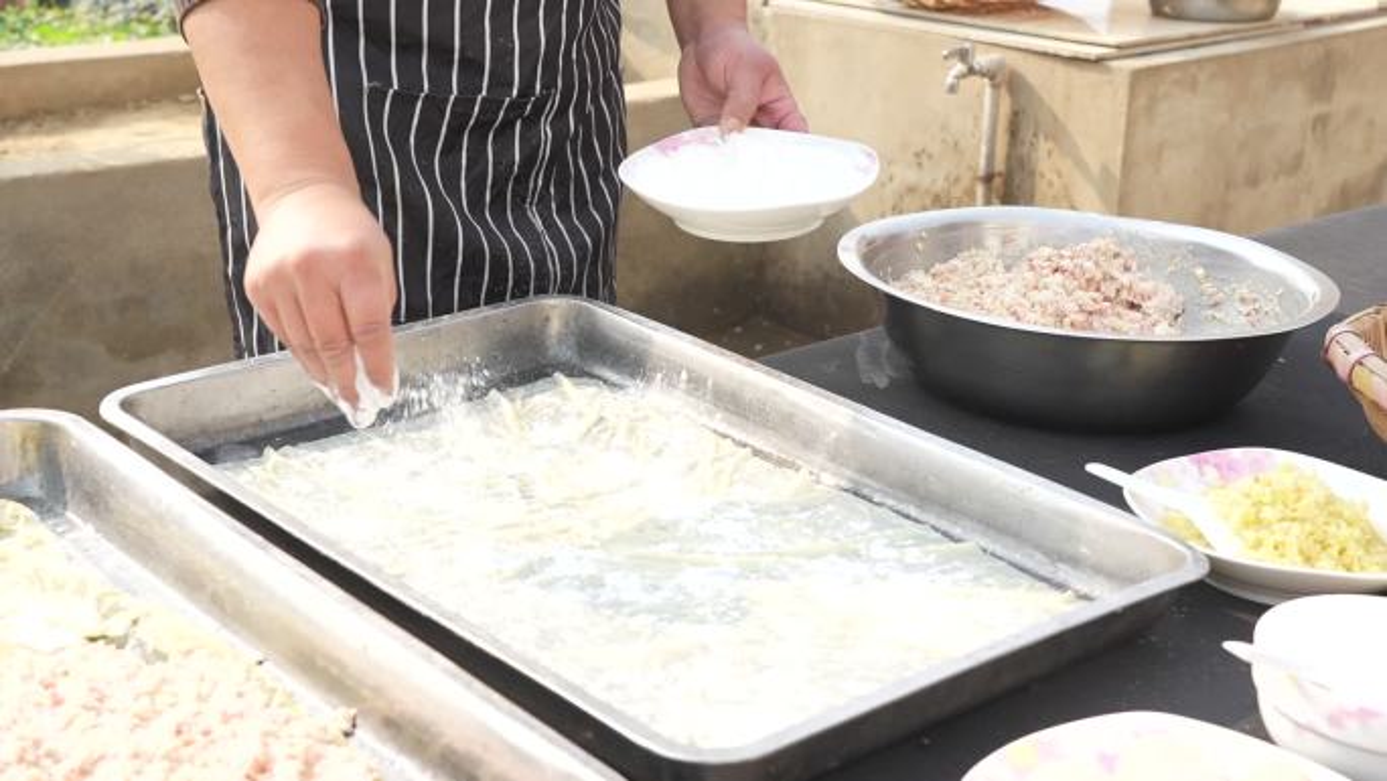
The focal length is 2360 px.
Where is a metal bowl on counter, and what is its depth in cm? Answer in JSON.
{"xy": [1085, 358], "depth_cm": 162.6}
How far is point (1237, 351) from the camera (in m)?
1.639
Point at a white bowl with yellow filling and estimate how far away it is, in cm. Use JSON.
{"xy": [1280, 522], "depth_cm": 146.8}
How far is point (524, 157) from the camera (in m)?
1.952
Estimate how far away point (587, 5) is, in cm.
197.4
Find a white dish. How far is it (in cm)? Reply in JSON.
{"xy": [749, 181], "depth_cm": 188.8}
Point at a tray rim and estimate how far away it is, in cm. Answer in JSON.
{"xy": [578, 694], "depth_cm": 126.5}
